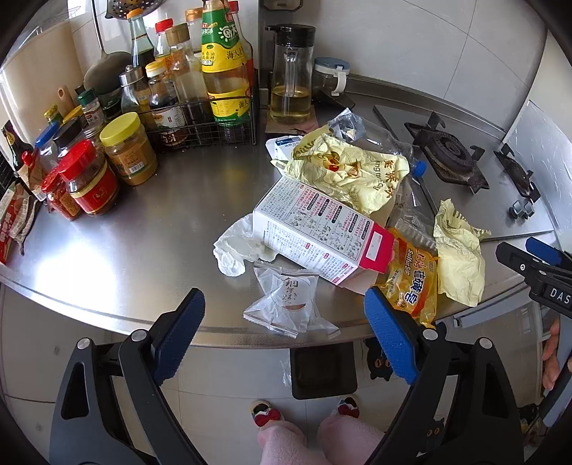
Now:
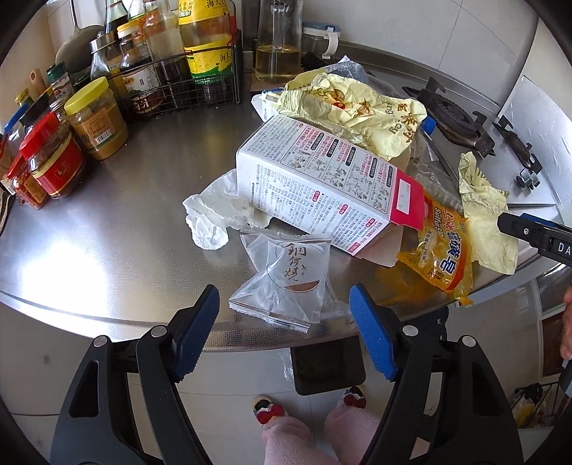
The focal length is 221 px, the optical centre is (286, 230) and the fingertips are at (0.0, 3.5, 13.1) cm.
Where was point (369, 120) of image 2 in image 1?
[356, 181]
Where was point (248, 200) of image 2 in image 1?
[260, 240]
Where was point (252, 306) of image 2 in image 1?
[259, 317]
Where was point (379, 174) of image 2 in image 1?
[357, 229]
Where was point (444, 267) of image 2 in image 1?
[408, 299]
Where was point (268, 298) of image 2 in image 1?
[270, 313]
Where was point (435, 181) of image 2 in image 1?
[415, 224]
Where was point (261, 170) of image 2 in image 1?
[270, 224]
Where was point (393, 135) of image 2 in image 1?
[376, 191]
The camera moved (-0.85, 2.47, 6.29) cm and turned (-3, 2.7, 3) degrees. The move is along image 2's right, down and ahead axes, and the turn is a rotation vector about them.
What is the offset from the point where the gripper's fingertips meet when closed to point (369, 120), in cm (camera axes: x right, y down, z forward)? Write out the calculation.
Same point in image 1: (356, 181)
Lens distortion: too large to triangulate
Estimated depth: about 15.7 cm
Right of the camera: about 6.9 cm
Down from the camera: about -9.1 cm
From the fingertips = (right, down, depth) - fingertips = (6.9, -9.1, 15.7) - (0.0, 3.5, 13.1) = (6.9, -12.6, 2.6) cm
Between the fingers? no
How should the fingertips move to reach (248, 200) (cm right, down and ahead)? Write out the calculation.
Same point in image 1: (260, 240)
Lens distortion: small
With the camera's turn undone = (260, 240) rotated by (3, -2.7, -3) degrees = (250, 230)
Parallax in y = 230 - 200 = 30 px
Pixels from centre = 230 - 230 = 0 px
Depth = (focal length * move down - pixels from centre * move ahead) / parallax = (221 * 2.47 - 0 * 6.29) / 30 = (545.87 - 0) / 30 = 545.87 / 30 = 18.2 cm
Right of the camera = (x - centre x) * depth / focal length = (248 - 286) * 18.2 / 221 = -3.1 cm
Down from the camera = (y - centre y) * depth / focal length = (200 - 230) * 18.2 / 221 = -2.5 cm
From the fingertips = (right, down, depth) - fingertips = (-3.1, -2.5, 18.2) - (0.0, 3.5, 13.1) = (-3.1, -6.0, 5.1) cm
Between the fingers? no
